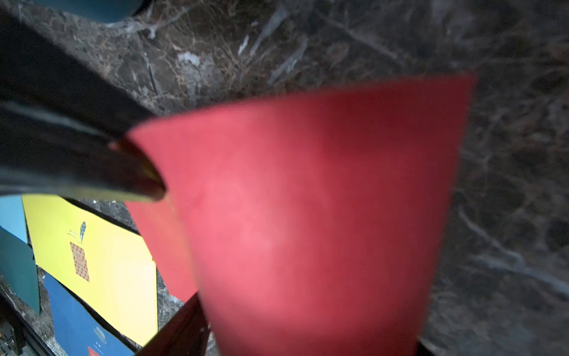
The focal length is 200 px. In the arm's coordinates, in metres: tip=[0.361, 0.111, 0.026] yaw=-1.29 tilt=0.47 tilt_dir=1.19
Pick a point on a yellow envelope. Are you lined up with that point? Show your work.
Yellow envelope: pixel (97, 257)
Where the gripper would land: (293, 277)
Error right in the image ≈ -0.195 m
Error up in the image ≈ -0.033 m (as if seen from straight overhead; perspective puts the point's pixel above the landing spot)
Image right, in the arm's axes = (cos(yaw), sin(yaw)) = (cos(-1.29), sin(-1.29)) = (0.277, -0.961)
Image up, in the arm's axes = (-sin(yaw), cos(yaw)) = (0.961, 0.277)
Move = error right * image right + error up * image up = -0.195 * (0.277, -0.961) + (-0.033) * (0.961, 0.277) = (-0.086, 0.178) m
Target = tip + move = (0.361, 0.111) + (-0.086, 0.178) = (0.275, 0.289) m
Length of the move = sqrt((-0.086)^2 + 0.178^2) = 0.198 m
Lined up (within 0.02 m)? 0.198 >= 0.02, so no
